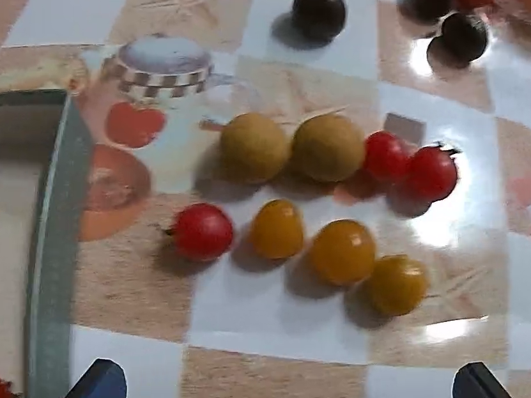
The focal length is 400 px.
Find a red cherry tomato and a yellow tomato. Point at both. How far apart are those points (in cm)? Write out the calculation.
Red cherry tomato: at (204, 232), depth ≈ 12.8 cm
Yellow tomato: at (342, 255), depth ≈ 13.2 cm
Difference across the image ≈ 4.6 cm
Depth difference = 13.2 − 12.8 = 0.4 cm
Total distance = √(difference across the image² + depth difference²) = √(4.6² + 0.4²) = 4.6 cm
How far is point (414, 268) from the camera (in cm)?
13.5
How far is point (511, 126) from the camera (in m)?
0.180
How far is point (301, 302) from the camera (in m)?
0.144
